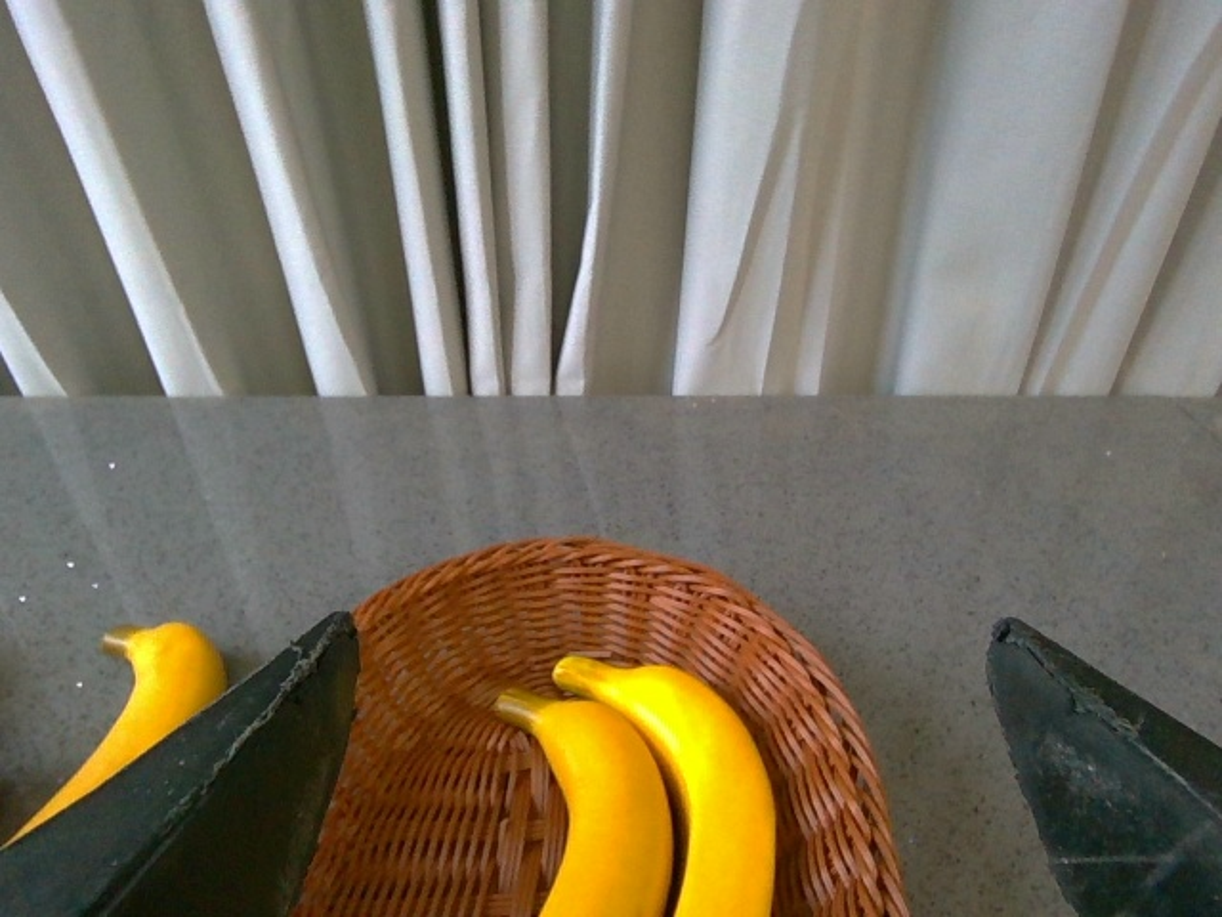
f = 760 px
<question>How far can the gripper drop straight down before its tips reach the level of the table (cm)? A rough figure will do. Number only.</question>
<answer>23</answer>
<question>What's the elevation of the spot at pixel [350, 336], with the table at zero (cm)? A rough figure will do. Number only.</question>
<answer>5</answer>
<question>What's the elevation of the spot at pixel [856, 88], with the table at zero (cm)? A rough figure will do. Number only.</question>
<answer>24</answer>
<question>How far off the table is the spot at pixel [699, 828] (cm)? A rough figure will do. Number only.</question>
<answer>5</answer>
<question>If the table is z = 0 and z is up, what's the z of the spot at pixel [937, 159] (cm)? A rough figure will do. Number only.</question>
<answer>20</answer>
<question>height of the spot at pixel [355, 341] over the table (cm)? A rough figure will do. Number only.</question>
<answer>5</answer>
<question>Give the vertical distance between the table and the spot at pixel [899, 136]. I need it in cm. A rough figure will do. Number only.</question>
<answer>21</answer>
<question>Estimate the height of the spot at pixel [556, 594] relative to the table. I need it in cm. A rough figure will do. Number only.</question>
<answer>5</answer>
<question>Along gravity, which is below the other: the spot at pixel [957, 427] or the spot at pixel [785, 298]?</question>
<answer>spot at pixel [957, 427]</answer>
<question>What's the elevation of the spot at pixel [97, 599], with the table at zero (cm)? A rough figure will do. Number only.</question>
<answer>0</answer>
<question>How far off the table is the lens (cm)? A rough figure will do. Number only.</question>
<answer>31</answer>
